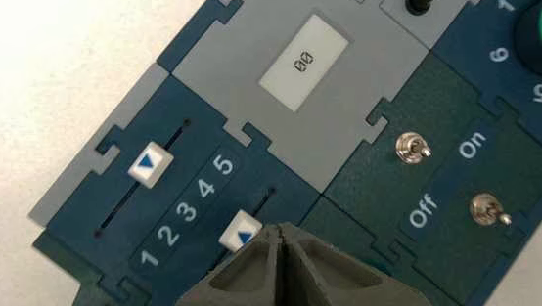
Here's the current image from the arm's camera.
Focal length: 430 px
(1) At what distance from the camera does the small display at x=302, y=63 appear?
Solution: 22.6 cm.
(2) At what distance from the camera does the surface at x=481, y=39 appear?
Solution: 24.0 cm.
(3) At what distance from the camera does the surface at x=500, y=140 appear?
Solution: 23.8 cm.
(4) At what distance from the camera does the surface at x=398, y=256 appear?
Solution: 22.6 cm.
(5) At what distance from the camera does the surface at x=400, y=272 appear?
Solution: 22.5 cm.
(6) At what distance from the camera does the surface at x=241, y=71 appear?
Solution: 22.0 cm.
